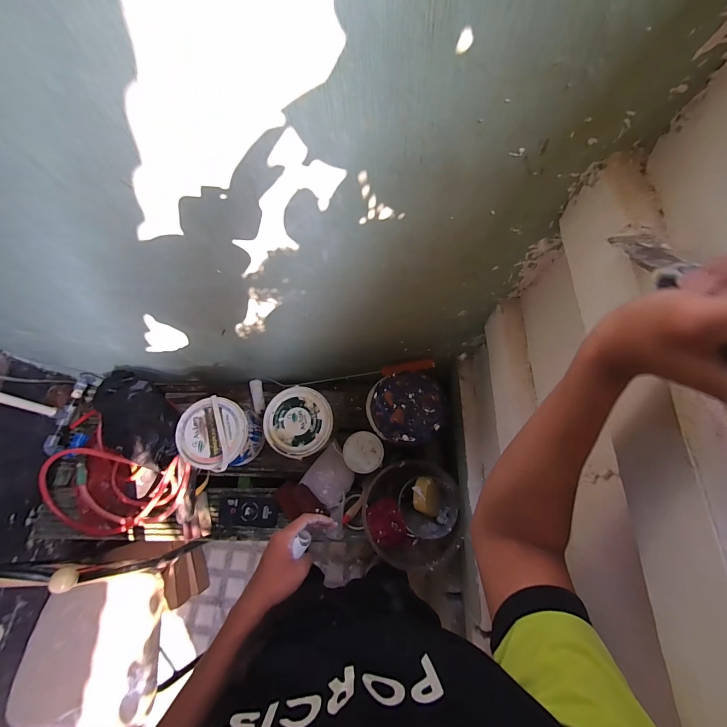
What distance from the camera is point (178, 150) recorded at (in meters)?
0.352

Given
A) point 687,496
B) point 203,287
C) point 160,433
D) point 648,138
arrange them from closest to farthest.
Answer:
1. point 687,496
2. point 648,138
3. point 203,287
4. point 160,433

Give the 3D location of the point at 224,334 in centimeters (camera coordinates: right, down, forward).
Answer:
(-31.6, -6.5, 77.1)

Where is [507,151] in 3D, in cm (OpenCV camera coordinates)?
(14.7, -21.7, 34.8)

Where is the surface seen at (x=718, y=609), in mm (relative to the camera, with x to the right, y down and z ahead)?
(241, 167, 231)

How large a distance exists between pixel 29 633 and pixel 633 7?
1631 millimetres

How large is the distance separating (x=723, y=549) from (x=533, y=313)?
0.400 m

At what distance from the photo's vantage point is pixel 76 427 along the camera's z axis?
104.6 centimetres

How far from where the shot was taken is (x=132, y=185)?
39.2 cm

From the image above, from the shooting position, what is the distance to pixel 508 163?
0.360 m

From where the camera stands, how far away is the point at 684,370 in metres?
0.189

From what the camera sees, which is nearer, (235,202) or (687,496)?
(687,496)

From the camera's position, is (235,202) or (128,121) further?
(235,202)

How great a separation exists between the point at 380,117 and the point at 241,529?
1.009 m

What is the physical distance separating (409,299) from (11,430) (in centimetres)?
108.0

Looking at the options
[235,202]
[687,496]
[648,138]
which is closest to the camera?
[687,496]

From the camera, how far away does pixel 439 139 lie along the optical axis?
1.101 feet

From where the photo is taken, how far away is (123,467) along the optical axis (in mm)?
1002

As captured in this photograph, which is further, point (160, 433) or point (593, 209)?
point (160, 433)

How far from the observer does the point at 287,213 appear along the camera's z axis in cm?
43.3

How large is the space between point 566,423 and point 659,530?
11.7 centimetres

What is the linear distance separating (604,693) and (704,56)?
47.5cm

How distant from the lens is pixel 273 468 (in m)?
1.031
